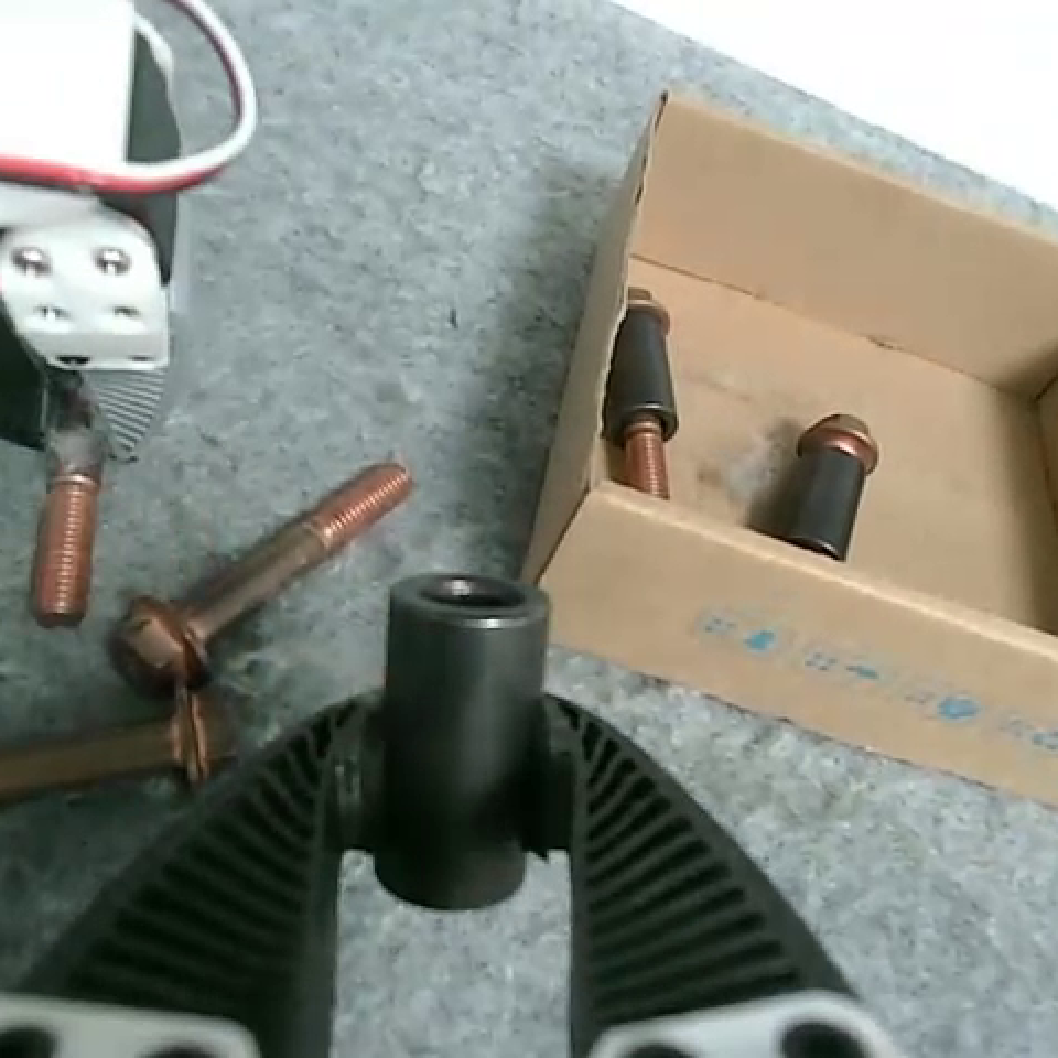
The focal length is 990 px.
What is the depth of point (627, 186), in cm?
27.2
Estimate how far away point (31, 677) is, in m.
0.18
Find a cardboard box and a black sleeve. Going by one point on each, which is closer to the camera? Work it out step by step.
Cardboard box: at (840, 640), depth ~ 19.3 cm
Black sleeve: at (459, 706), depth ~ 11.1 cm
Depths: 11.1 < 19.3
Closer: black sleeve
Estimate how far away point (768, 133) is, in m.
0.27
